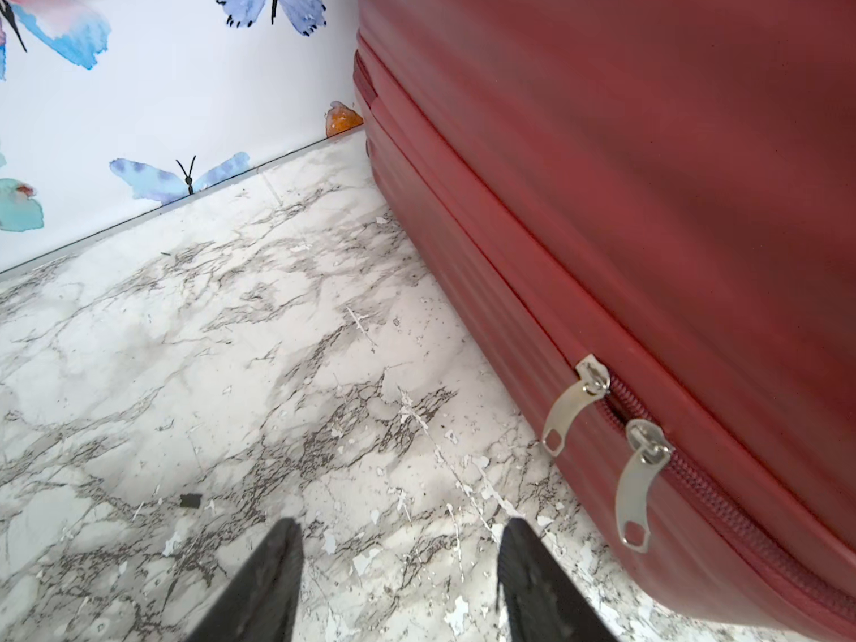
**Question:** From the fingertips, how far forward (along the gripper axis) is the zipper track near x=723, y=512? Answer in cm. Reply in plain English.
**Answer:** Ignoring sideways offset, the zipper track near x=723, y=512 is ahead of the fingertips along the tool axis by 2.3 centimetres.

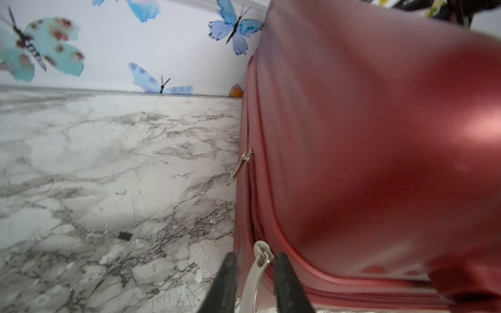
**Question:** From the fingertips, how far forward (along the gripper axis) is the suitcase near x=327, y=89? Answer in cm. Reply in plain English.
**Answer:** Ignoring sideways offset, the suitcase near x=327, y=89 is ahead of the fingertips along the tool axis by 4.9 centimetres.

